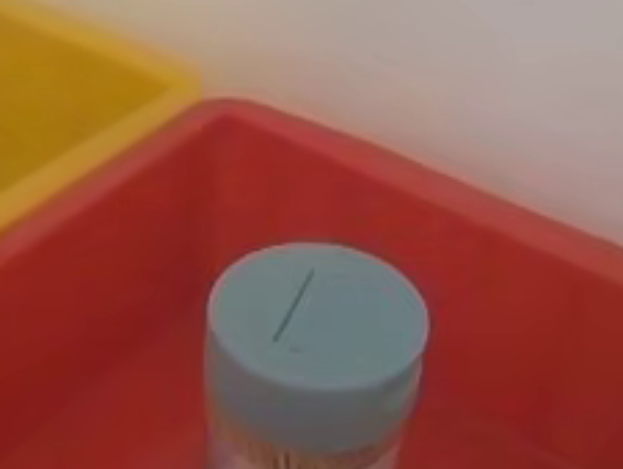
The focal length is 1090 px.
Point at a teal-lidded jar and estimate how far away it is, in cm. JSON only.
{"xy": [318, 326], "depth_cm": 23.5}
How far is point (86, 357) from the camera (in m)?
0.320
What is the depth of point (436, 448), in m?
0.312
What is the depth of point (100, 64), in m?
0.349
